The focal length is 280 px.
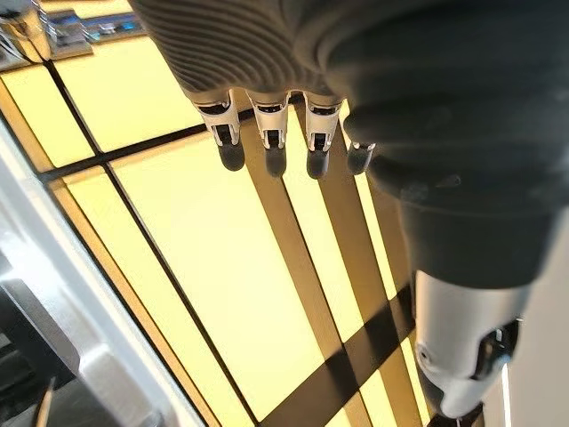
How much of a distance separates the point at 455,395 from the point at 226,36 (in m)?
0.144

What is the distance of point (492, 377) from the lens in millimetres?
98

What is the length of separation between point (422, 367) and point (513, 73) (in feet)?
0.374

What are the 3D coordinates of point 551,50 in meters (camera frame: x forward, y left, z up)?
(0.044, -0.043, 0.029)

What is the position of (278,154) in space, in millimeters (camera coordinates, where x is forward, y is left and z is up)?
(177, 7, 48)

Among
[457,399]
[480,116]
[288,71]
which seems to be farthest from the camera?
[457,399]

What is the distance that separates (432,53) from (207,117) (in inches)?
3.86

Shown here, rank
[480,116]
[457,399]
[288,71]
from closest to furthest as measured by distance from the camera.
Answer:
[480,116] < [288,71] < [457,399]

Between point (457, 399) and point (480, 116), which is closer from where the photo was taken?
point (480, 116)

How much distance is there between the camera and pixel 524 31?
43 mm

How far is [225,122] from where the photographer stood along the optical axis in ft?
0.427

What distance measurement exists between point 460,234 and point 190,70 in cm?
8.5

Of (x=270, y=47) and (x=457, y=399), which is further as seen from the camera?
(x=457, y=399)

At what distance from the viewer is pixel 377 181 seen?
0.252 ft

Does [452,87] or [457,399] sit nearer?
[452,87]

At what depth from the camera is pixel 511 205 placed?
5.7 cm

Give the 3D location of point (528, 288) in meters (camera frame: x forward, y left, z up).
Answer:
(0.073, -0.062, -0.016)

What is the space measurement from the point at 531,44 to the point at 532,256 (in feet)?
0.148

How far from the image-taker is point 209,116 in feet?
0.399

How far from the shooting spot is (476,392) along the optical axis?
105 mm

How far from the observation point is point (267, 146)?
0.171m

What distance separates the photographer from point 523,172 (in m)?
0.054
